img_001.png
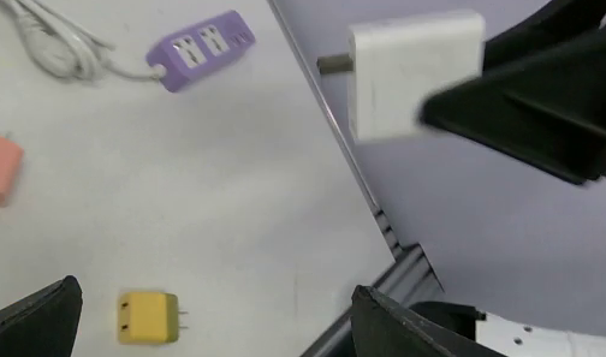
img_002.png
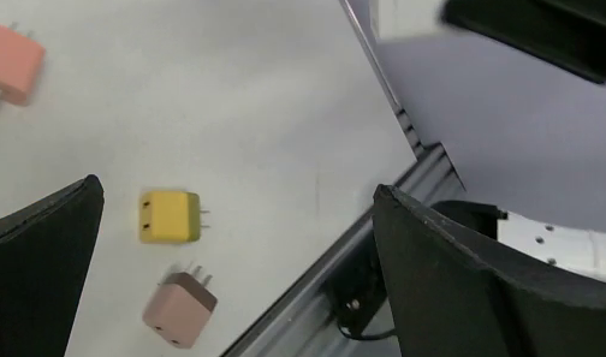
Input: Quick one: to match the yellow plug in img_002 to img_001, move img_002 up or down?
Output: down
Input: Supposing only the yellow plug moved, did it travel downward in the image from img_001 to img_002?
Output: no
